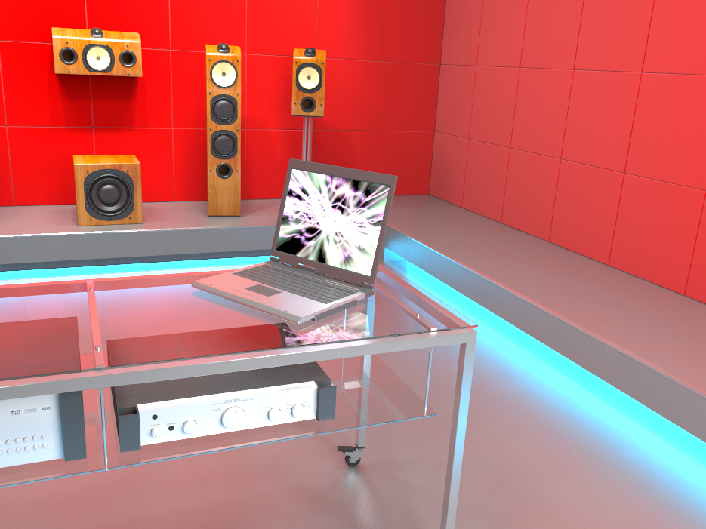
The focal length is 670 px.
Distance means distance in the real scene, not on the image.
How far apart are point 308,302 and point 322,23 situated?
11.9 ft

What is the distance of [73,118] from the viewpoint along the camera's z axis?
4228 mm

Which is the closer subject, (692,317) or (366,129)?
(692,317)

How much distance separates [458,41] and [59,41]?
2.67 metres

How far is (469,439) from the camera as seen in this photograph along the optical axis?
2.31 meters

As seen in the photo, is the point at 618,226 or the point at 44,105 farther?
the point at 44,105

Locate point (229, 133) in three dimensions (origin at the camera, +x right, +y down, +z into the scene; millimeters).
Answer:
(-755, -801, 4105)

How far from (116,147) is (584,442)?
11.2 feet

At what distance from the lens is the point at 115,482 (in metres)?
1.97

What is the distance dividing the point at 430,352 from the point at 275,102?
3563 mm

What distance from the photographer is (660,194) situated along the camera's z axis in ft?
10.8

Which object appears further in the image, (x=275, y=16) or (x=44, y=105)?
(x=275, y=16)

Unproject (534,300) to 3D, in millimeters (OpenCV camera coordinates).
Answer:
(813, 162, 3003)

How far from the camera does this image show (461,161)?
16.1 feet

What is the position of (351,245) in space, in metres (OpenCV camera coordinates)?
(0.00, -0.05, 1.63)

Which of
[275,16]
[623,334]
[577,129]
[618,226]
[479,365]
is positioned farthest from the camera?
[275,16]

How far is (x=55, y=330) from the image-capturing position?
131 cm

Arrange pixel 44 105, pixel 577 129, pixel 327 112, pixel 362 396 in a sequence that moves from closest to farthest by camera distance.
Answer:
pixel 362 396 → pixel 577 129 → pixel 44 105 → pixel 327 112

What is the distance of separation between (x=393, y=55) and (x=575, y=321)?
286cm

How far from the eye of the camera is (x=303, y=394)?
1.39 m

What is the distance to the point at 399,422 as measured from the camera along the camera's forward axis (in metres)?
2.40

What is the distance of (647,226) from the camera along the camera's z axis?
11.0ft

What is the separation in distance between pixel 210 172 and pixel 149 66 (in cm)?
84
